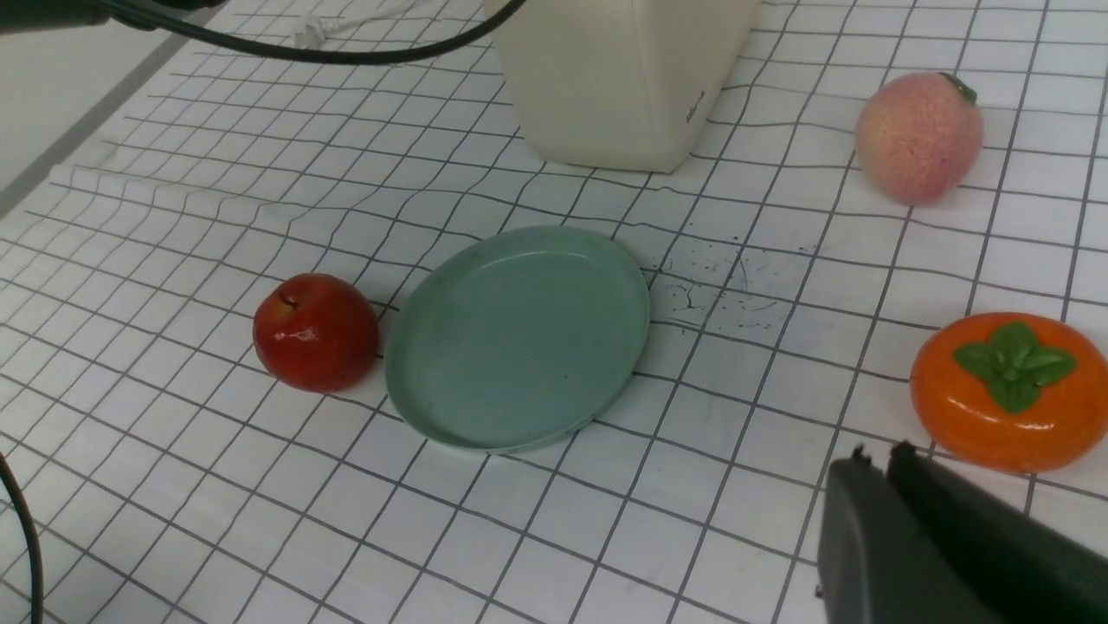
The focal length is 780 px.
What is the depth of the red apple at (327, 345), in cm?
52.6
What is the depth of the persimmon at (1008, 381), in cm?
38.8
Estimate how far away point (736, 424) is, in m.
0.457
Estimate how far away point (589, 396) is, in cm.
49.1
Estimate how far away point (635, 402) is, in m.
0.485
